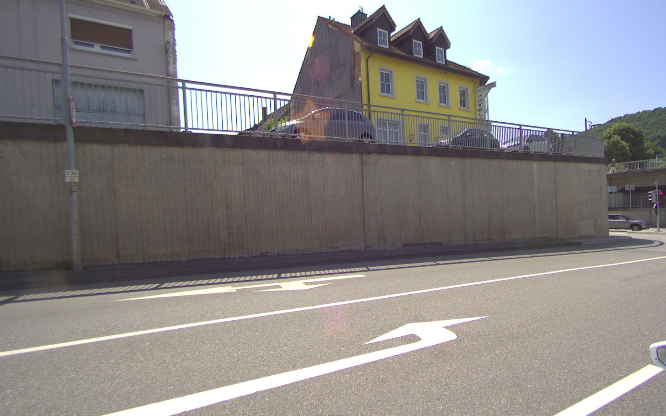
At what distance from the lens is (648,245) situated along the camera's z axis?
1487 centimetres

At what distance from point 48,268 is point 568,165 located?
72.0 ft

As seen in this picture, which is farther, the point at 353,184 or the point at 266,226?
the point at 353,184

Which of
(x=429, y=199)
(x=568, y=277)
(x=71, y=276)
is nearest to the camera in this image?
(x=71, y=276)

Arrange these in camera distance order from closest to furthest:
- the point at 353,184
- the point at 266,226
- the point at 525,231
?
1. the point at 266,226
2. the point at 353,184
3. the point at 525,231

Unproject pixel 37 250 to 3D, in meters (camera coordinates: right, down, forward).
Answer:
(-6.23, 0.79, 7.13)

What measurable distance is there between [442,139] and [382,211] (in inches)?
165

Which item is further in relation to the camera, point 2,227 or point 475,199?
point 475,199

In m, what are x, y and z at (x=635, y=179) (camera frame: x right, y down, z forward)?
(36.88, -3.67, 41.98)

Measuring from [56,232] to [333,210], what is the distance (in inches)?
271

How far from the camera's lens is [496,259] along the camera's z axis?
1045 cm

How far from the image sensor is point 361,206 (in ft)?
37.3

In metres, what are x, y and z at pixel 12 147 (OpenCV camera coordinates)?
(-6.58, -1.24, 6.96)

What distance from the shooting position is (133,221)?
801cm

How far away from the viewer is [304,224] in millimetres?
10255

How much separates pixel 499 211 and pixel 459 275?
29.0 feet

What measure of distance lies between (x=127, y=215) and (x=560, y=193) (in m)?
19.5

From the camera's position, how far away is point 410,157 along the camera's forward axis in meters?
12.5

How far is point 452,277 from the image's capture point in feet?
24.8

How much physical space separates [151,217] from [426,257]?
25.6 ft

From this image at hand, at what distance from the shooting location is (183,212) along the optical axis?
8.57 meters

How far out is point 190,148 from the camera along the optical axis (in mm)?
8658

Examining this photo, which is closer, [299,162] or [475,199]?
[299,162]
